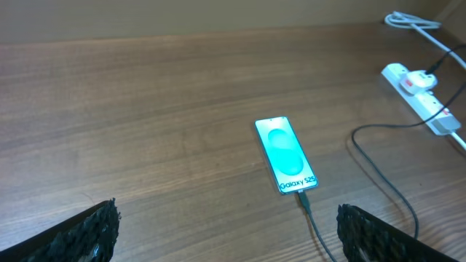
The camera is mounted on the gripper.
Q: What distance along the pointing axis separates the jaws from the phone near (x=290, y=167) (cm)?
A: 26.6
Q: distance left right from fingers to the phone near (x=290, y=167) (cm)?
A: right: 9.7
